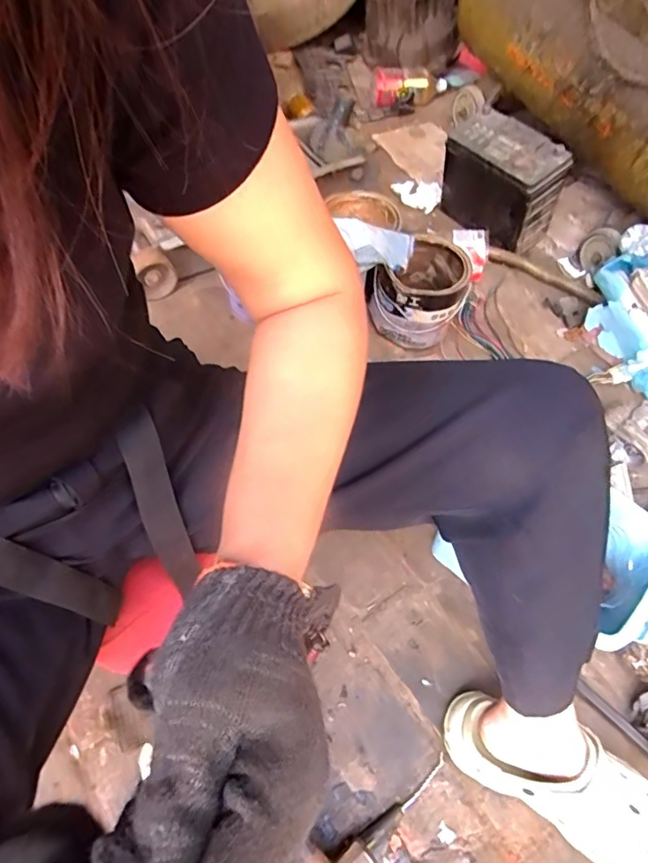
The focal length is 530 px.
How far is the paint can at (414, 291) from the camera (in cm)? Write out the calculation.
Edges: (419, 234), (419, 351)
Real span ≈ 22.2 cm
Span in the image = 351 − 234 = 117 px
Depth = focal length × real span / span in the image = 530 × 22.2 / 117 = 100.6 cm
